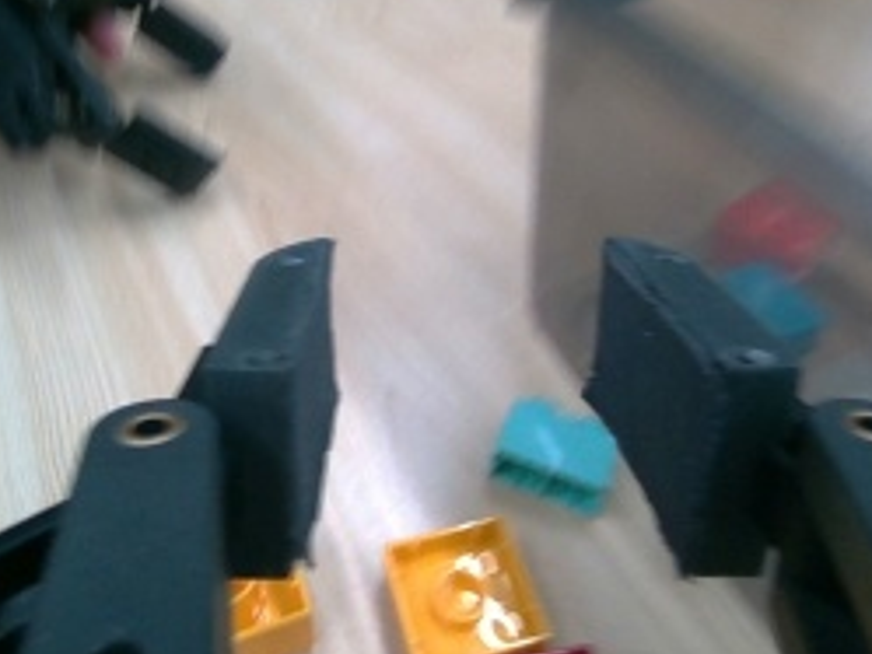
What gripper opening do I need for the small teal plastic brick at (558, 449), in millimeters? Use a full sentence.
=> Edge to edge, the small teal plastic brick at (558, 449) spans 31 mm.
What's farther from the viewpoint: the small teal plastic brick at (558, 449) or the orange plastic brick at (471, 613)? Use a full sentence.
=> Of the small teal plastic brick at (558, 449) and the orange plastic brick at (471, 613), the more remote from the camera is the small teal plastic brick.
